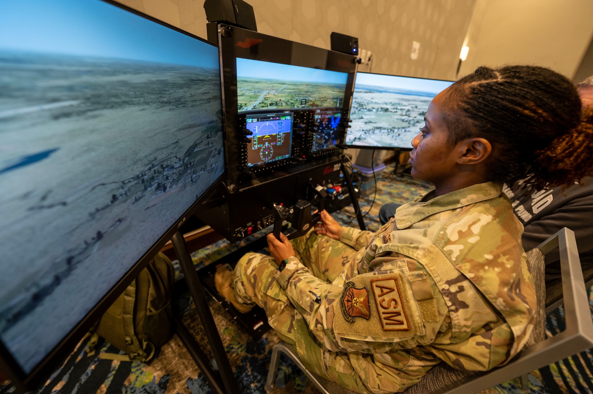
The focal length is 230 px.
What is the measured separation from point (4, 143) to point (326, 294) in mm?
743

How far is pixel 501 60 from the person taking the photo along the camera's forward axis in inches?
154

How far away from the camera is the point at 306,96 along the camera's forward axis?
123 cm

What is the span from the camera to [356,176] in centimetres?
214

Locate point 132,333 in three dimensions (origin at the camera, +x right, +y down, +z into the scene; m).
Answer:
(-0.73, 0.61, 1.04)

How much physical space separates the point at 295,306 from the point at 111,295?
0.55 metres

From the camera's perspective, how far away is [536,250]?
0.71 metres

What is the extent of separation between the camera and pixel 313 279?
0.85m

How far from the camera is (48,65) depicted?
296 millimetres

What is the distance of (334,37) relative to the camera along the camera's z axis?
133cm

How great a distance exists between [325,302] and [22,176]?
70 centimetres

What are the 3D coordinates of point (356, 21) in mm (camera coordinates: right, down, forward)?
(529, -1554, 2027)

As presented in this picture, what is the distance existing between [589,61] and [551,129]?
5302 millimetres

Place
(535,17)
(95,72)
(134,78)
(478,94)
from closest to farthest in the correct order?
1. (95,72)
2. (134,78)
3. (478,94)
4. (535,17)

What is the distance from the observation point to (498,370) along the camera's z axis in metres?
0.47

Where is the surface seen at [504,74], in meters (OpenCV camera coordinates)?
(0.52, -0.30, 0.57)

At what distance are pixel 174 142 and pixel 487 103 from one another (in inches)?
31.3

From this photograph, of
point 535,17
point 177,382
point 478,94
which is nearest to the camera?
point 478,94

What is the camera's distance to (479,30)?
156 inches

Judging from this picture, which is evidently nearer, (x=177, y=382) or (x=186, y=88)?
(x=186, y=88)

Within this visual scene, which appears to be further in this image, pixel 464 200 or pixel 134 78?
pixel 464 200

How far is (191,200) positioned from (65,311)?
451mm

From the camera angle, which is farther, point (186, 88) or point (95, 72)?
point (186, 88)
